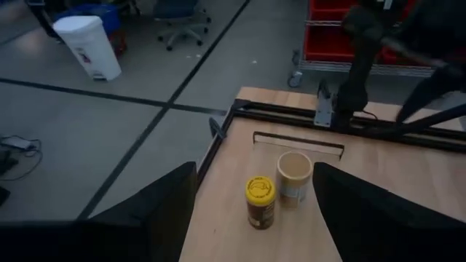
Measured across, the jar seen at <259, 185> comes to 4 cm.
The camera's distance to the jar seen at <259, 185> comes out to 37 cm.
